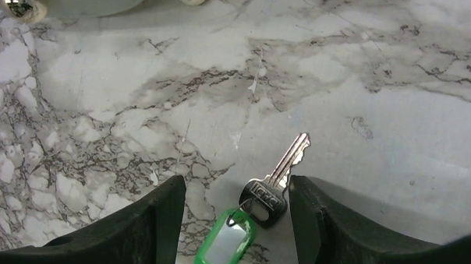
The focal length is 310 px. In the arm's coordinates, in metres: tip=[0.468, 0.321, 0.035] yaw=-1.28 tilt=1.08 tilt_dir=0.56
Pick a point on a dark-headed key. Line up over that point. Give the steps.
Dark-headed key: at (277, 177)
Spot straight below the gripper: (252, 181)
Error right in the picture ≈ 0.015 m
Error up in the picture ≈ 0.002 m
Picture right, in the arm's axes = (cos(yaw), sin(yaw)) = (cos(-1.28), sin(-1.28)) = (0.287, -0.958)
Picture up, in the arm's axes = (-sin(yaw), cos(yaw)) = (0.958, 0.287)
Move = error right · picture right + error up · picture up = 0.015 · (0.287, -0.958) + 0.002 · (0.958, 0.287) = (0.006, -0.014) m
Target = tip + move = (0.468, 0.321) + (0.006, -0.014) = (0.474, 0.307) m
Length of the move = √(0.006² + (-0.014)²) = 0.015 m
Lined up to begin with (within 0.02 m)? 0.015 < 0.02, so yes
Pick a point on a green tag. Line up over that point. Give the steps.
Green tag: at (226, 245)
Spot straight below the gripper: (252, 181)
Error right in the picture ≈ -0.014 m
Error up in the picture ≈ -0.034 m
Picture right, in the arm's axes = (cos(yaw), sin(yaw)) = (cos(-1.28), sin(-1.28)) = (0.287, -0.958)
Picture up, in the arm's axes = (-sin(yaw), cos(yaw)) = (0.958, 0.287)
Move = error right · picture right + error up · picture up = -0.014 · (0.287, -0.958) + (-0.034) · (0.958, 0.287) = (-0.037, 0.004) m
Target = tip + move = (0.468, 0.321) + (-0.037, 0.004) = (0.431, 0.325) m
Length of the move = √((-0.037)² + 0.004²) = 0.037 m
Lined up to begin with (within 0.02 m)? 0.037 ≥ 0.02, so no
